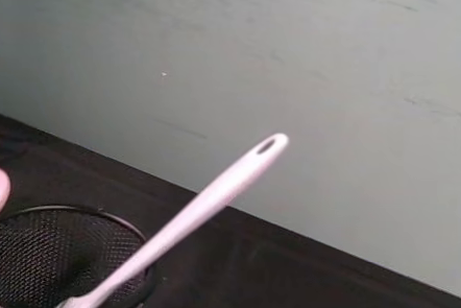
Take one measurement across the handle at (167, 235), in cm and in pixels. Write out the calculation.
Real span ≈ 12.9 cm
Opposite edges: (87, 303), (286, 137)
Span in the image = √((286 − 87)² + (303 − 137)²) = 259 px
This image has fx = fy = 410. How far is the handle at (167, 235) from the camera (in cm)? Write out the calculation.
Distance from the camera = focal length × real span ÷ span in the image = 410 × 12.9 ÷ 259 = 20.4 cm
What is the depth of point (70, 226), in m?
0.23
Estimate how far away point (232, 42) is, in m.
0.71
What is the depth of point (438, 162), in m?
0.70
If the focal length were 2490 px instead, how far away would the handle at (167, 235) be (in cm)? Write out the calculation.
Distance from the camera = focal length × real span ÷ span in the image = 2490 × 12.9 ÷ 259 = 124.0 cm
